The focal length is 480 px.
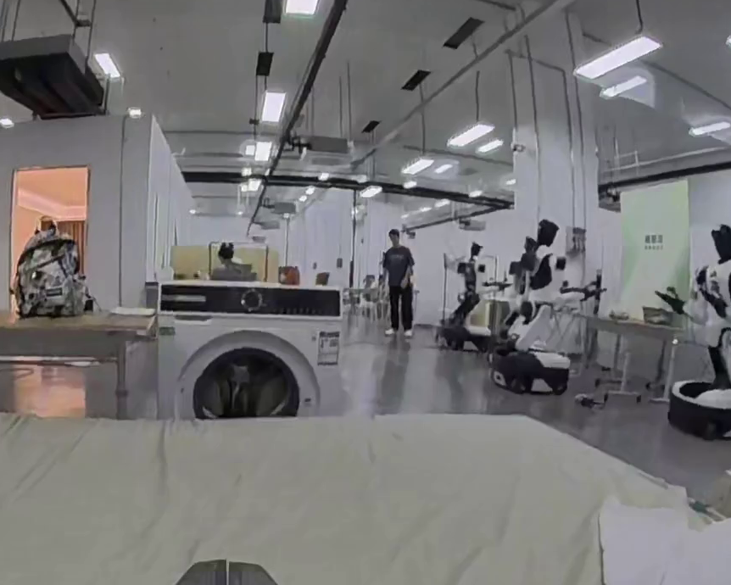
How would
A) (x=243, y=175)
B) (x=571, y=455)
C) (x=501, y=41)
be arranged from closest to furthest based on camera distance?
(x=571, y=455) < (x=501, y=41) < (x=243, y=175)

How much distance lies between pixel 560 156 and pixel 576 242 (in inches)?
48.66

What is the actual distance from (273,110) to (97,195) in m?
3.06

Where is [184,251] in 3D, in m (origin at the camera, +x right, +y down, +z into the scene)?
(-2.835, -0.699, 7.271)

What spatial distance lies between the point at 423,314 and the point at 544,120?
3560 mm

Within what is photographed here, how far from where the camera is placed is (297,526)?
0.52 m

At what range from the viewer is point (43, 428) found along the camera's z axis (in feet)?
2.44

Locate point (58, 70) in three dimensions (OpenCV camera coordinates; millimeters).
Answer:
(-3234, -2672, 4343)

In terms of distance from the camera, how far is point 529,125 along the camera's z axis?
6.79 metres

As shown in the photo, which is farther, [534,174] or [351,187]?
[351,187]

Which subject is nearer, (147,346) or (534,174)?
(147,346)

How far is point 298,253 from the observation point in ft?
25.80

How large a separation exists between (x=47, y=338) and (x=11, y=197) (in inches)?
228.91

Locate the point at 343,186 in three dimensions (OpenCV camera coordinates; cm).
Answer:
(-31.0, -174.7, 795.8)

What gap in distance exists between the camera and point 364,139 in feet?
28.89

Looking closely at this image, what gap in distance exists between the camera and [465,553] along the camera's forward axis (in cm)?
49.9

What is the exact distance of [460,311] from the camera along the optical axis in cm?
706.0

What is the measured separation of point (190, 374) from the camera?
55.74 inches

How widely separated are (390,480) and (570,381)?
480.8 cm

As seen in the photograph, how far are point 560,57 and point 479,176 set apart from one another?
264.7 cm

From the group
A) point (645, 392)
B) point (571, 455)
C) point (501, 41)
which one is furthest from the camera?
point (501, 41)

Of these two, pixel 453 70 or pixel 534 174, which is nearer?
pixel 534 174

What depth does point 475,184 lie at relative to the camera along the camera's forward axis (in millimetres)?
8615
